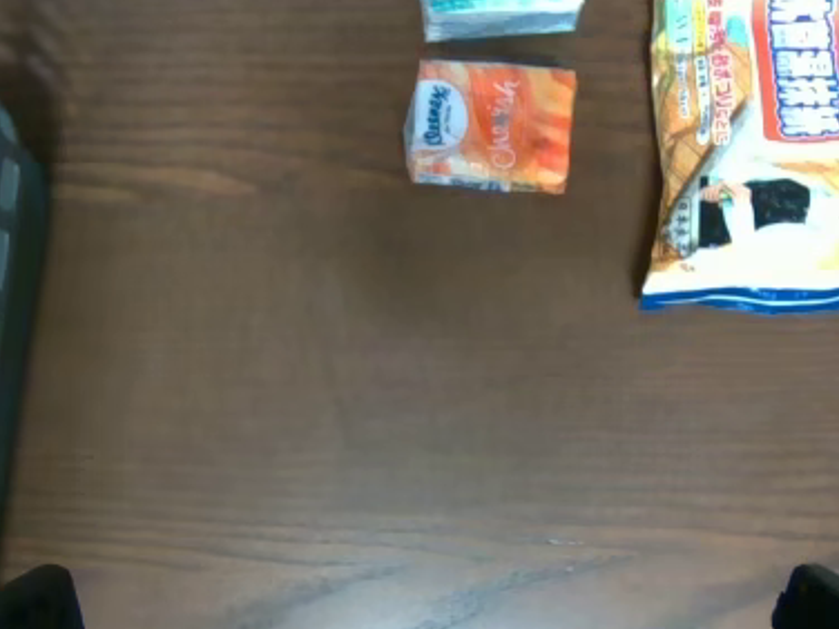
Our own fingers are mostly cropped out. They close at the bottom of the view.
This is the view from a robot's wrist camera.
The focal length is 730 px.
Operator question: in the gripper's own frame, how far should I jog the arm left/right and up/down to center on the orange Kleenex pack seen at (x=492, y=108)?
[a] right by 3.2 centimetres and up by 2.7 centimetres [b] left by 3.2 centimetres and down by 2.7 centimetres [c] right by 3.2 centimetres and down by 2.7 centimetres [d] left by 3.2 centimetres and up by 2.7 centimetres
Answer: a
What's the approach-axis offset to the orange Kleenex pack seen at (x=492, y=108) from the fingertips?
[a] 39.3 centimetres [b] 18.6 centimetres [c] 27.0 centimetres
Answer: c
